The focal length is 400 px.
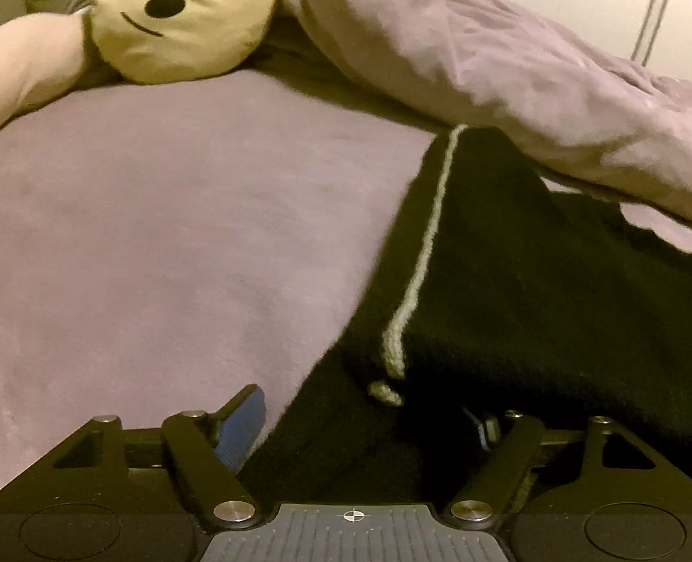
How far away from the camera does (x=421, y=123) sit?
0.401 metres

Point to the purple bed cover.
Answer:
(163, 244)

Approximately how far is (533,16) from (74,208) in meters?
1.003

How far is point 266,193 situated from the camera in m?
0.267

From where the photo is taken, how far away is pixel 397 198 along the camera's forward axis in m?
0.283

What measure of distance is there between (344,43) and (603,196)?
33.6 centimetres

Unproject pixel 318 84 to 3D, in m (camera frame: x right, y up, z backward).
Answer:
(-0.036, 0.247, -0.455)

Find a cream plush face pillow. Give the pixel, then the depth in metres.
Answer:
[185,2], 0.372 metres

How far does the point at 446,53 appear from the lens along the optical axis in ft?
1.173

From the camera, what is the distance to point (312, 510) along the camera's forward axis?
0.199 feet

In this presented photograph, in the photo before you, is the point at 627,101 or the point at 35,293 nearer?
the point at 35,293

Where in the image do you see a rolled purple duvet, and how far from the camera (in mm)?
(540, 77), 351 mm

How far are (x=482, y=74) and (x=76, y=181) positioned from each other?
15.32 inches

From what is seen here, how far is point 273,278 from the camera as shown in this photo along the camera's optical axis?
209 millimetres

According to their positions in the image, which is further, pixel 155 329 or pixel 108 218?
pixel 108 218

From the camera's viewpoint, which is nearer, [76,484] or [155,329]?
[76,484]

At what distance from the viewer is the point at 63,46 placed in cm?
34.2

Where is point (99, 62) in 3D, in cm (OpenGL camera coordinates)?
(-33.2, 29.7, -39.9)

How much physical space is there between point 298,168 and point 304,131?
0.239ft

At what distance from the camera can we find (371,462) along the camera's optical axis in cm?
12.9

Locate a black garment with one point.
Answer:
[540, 292]
